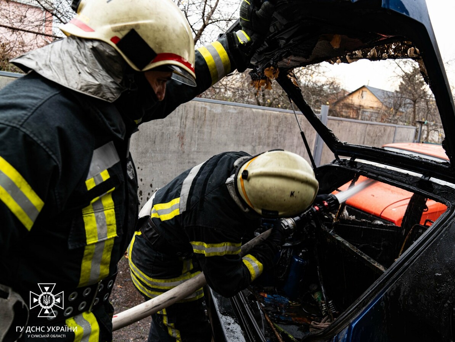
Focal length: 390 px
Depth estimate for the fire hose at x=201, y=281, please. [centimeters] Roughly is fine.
about 147 cm
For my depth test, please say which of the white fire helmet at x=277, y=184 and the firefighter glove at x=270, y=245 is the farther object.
the firefighter glove
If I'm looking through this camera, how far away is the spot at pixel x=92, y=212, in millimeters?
about 1006 mm
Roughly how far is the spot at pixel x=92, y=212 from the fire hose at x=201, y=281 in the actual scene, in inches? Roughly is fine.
about 23 in
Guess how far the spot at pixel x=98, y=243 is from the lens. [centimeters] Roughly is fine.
about 103 cm
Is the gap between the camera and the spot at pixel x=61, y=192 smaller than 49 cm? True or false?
false
